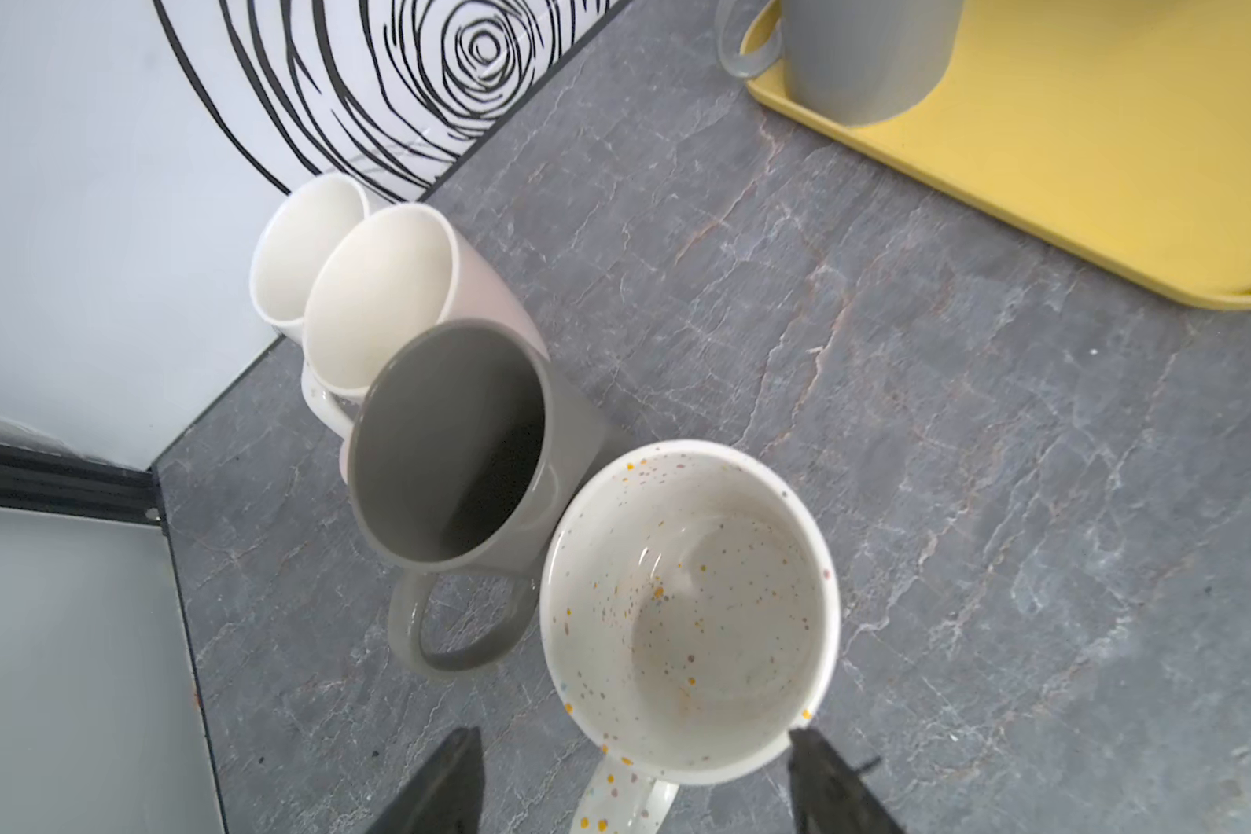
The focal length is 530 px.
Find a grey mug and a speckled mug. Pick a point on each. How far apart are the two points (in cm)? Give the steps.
Grey mug: pixel (480, 440), depth ≈ 23.2 cm
Speckled mug: pixel (690, 594), depth ≈ 24.1 cm
Gap across the image ≈ 11.4 cm
Depth gap = 24.1 - 23.2 = 0.9 cm
Total distance = √(gap across the image² + depth gap²) = √(11.4² + 0.9²) = 11.4 cm
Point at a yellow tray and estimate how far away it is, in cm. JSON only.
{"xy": [1162, 116], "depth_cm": 22.3}
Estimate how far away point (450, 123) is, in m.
0.390
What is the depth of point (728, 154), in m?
0.297
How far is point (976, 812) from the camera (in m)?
0.192
